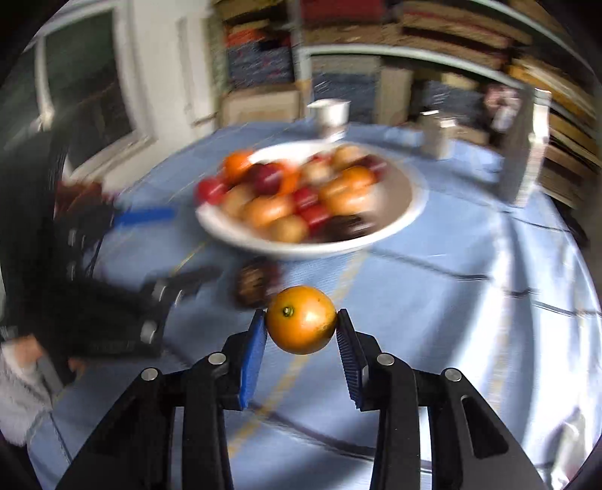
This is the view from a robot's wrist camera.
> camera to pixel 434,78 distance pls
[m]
0.798 meters.
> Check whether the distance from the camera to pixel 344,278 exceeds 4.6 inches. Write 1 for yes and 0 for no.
1
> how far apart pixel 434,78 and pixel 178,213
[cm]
133.5 centimeters.
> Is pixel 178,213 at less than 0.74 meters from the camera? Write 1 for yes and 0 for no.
1
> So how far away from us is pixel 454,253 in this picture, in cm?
20.0 centimeters.
